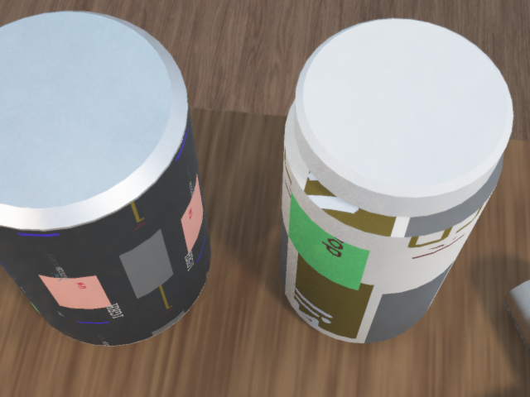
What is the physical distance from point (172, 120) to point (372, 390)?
0.445 feet

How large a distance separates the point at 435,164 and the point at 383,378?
122 millimetres

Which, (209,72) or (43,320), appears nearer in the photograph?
(43,320)

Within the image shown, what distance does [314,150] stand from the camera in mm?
194

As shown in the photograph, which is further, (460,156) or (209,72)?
(209,72)

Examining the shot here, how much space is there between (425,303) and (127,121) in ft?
0.409

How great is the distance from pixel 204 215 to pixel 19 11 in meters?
1.074

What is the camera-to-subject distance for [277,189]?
323 millimetres

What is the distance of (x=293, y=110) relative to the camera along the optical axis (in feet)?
0.722

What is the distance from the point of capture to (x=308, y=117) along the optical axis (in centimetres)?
19.7

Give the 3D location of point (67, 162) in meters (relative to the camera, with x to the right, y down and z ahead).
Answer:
(-0.052, -0.010, 0.202)

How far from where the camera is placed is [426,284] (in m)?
0.243

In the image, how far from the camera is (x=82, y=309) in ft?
0.825

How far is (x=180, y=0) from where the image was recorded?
4.070 ft

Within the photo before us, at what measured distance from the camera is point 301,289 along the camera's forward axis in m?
0.267

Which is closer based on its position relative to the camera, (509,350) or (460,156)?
(460,156)

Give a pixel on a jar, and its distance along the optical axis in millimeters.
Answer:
(386, 173), 189 millimeters

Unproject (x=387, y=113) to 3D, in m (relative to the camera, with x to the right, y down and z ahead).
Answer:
(0.032, -0.022, 0.197)
